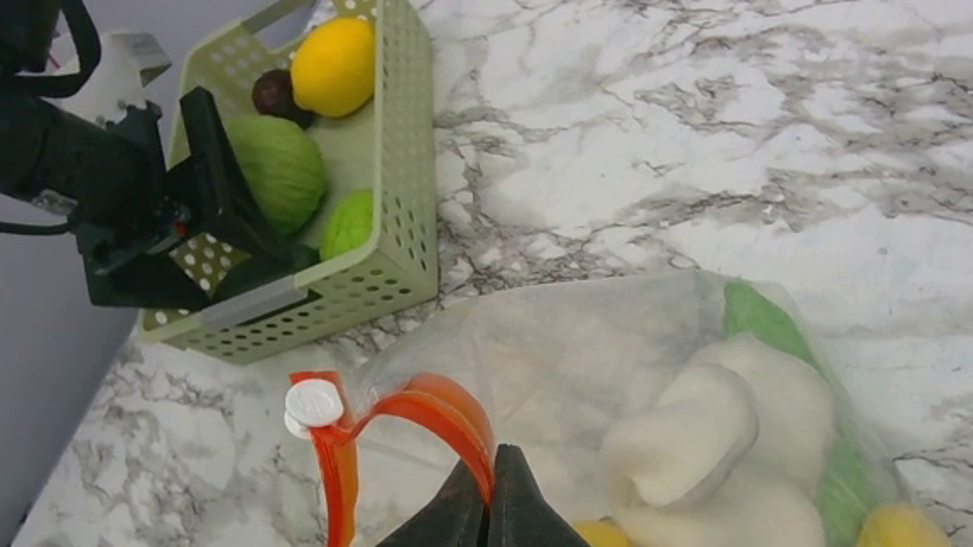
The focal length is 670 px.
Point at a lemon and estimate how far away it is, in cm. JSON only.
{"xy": [333, 71], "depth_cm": 52.3}
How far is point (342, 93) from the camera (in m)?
0.533
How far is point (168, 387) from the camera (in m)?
0.559
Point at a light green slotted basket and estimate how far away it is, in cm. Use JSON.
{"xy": [377, 147], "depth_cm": 41.8}
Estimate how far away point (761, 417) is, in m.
0.271
